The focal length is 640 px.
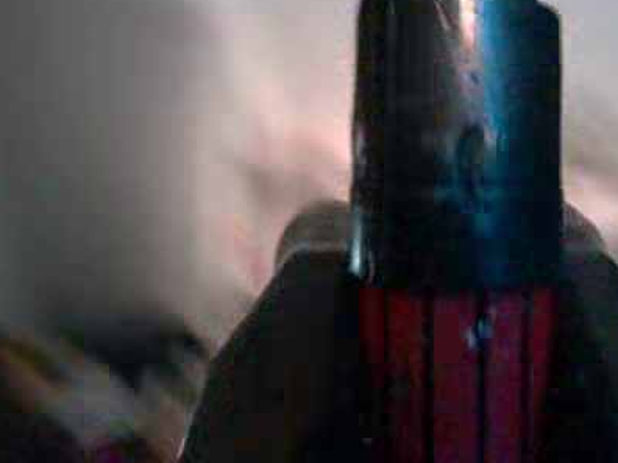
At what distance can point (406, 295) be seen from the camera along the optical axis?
63 mm

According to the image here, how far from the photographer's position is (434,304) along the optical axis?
0.203 feet

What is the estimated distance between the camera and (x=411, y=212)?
0.061 m

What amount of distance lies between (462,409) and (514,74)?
0.030 metres

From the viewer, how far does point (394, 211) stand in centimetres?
6.1

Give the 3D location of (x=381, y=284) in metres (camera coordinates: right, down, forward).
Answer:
(0.007, 0.005, 0.065)

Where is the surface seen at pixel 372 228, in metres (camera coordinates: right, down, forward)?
(0.006, 0.000, 0.063)

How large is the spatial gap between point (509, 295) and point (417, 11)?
29 millimetres

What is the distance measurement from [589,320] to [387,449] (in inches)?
0.92

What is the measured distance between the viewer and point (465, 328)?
6.0cm

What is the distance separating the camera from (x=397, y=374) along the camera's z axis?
6.2 cm

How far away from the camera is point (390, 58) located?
0.059 m

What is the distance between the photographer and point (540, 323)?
59mm

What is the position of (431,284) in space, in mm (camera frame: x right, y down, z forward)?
(12, 5, 62)

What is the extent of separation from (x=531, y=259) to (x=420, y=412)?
18mm

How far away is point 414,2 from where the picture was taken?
5.8 centimetres
